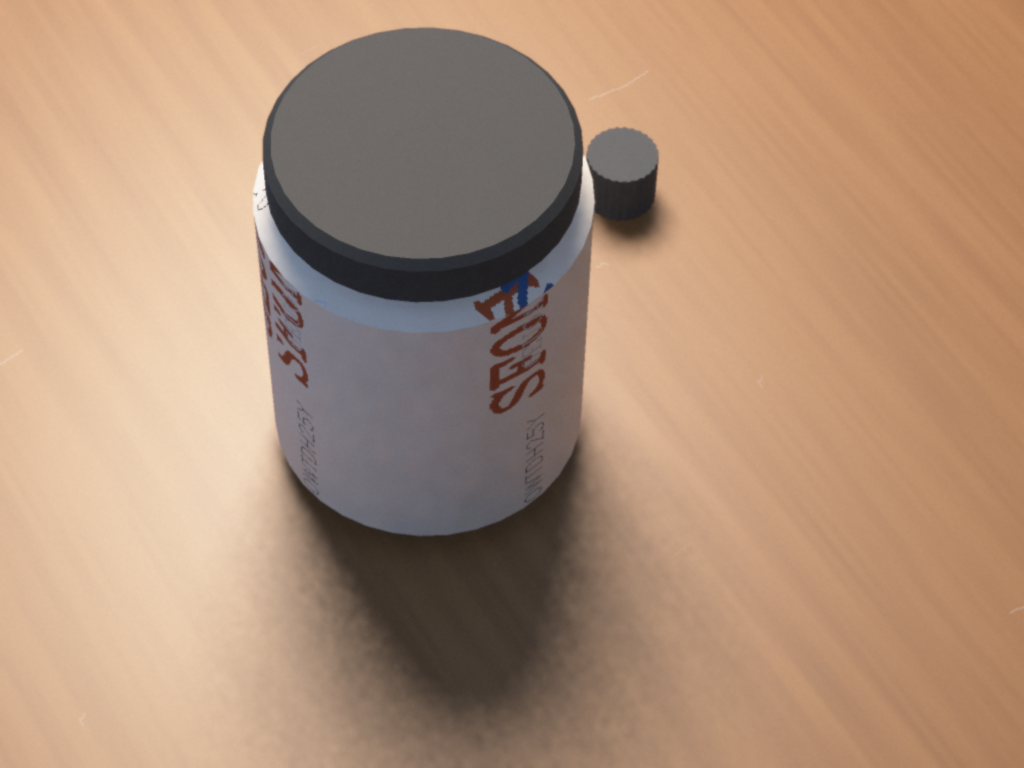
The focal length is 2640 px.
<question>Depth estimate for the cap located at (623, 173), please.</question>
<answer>71.2 centimetres</answer>
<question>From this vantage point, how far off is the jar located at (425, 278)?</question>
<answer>57.7 centimetres</answer>
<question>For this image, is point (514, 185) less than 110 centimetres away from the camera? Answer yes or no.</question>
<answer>yes</answer>
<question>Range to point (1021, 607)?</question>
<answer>65.3 centimetres</answer>
